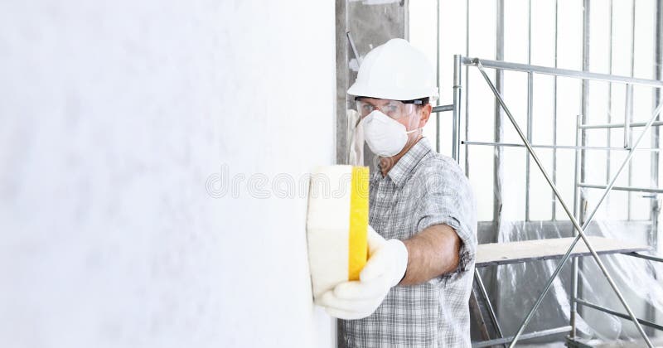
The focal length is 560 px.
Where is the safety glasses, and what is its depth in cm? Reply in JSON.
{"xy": [387, 107], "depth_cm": 173.9}
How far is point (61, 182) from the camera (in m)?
0.462
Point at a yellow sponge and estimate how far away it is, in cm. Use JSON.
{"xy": [336, 225], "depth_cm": 78.9}
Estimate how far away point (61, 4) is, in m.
0.461
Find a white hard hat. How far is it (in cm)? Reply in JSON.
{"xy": [395, 74], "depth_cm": 173.9}
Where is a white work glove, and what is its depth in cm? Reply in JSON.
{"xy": [369, 281], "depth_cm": 89.7}
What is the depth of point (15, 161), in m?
0.452
